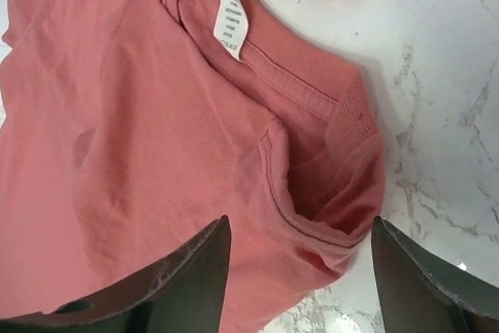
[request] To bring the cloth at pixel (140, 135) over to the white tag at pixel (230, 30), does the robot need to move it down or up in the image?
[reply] up
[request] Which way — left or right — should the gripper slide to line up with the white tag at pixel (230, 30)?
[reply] left
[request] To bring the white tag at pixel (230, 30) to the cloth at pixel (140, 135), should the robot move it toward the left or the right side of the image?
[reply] left
